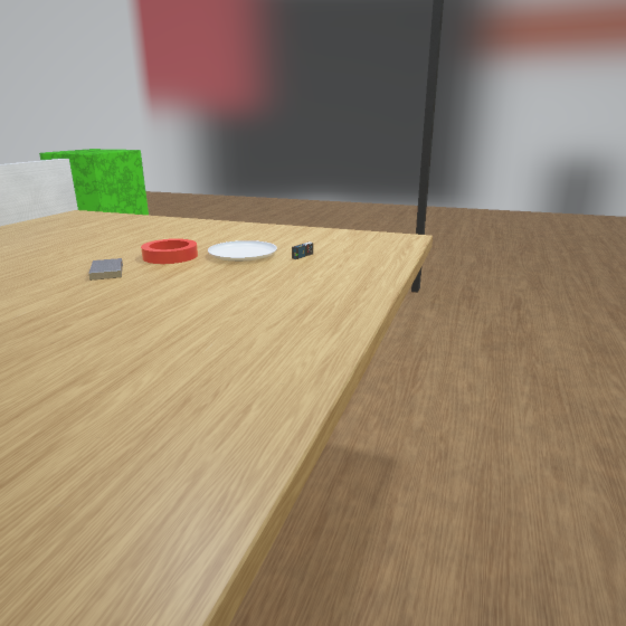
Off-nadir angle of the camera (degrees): 68
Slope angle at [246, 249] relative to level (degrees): 2
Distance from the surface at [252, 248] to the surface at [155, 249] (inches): 7.6
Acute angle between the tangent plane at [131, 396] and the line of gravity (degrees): 90
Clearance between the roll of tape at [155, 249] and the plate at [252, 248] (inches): 0.8
